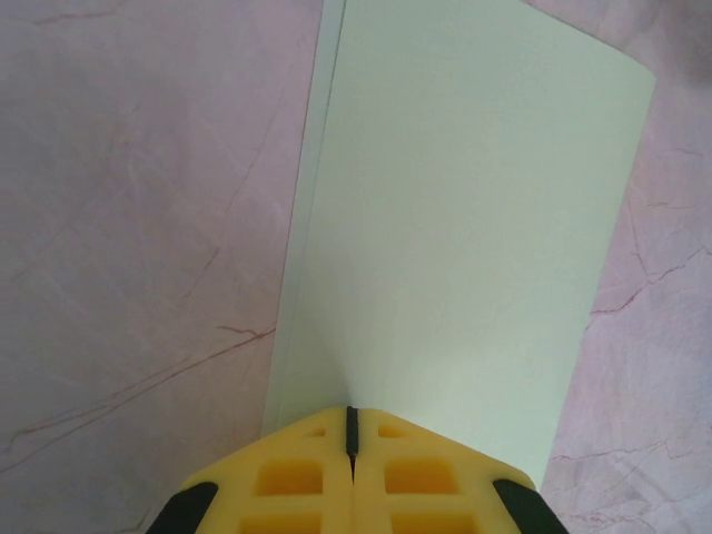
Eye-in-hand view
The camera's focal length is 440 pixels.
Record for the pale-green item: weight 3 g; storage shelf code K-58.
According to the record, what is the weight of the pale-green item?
The recorded weight of the pale-green item is 3 g.
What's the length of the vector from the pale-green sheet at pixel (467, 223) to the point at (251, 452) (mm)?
Looks like 64 mm.
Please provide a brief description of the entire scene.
A pale-green, paper-like item lies on a pinkish, marble-patterned surface with reddish veins. A yellow gripper with black parts extends into view from the bottom edge, overlapping the lower part of the item.
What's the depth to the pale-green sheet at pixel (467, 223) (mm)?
About 98 mm from the camera.
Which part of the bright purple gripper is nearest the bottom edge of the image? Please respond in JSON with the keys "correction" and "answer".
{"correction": "The gripper is yellow with black parts, not purple.", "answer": "The yellow fingers and the black parts on either side of them reach the bottom edge."}
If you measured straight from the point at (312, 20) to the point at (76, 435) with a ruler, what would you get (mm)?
I get 76 mm.
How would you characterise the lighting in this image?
Soft, dim and slightly uneven
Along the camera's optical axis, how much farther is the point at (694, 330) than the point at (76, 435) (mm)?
Estimated 107 mm.
